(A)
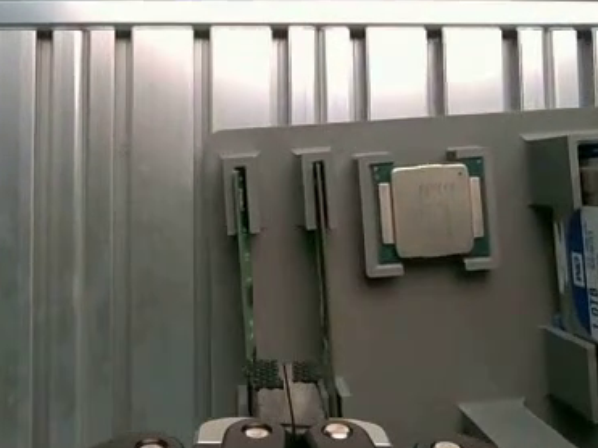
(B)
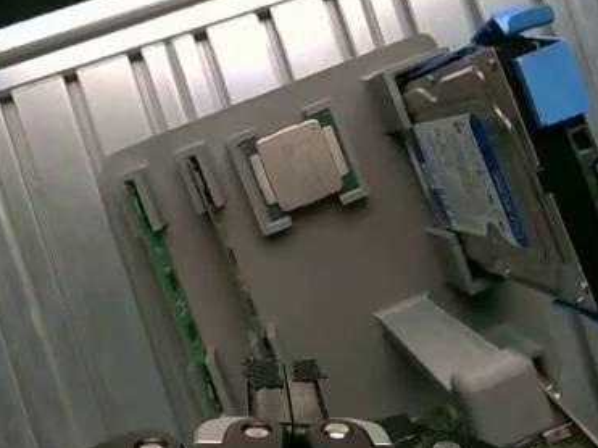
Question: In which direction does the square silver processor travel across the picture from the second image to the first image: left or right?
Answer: right

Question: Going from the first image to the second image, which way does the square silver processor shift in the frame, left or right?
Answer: left

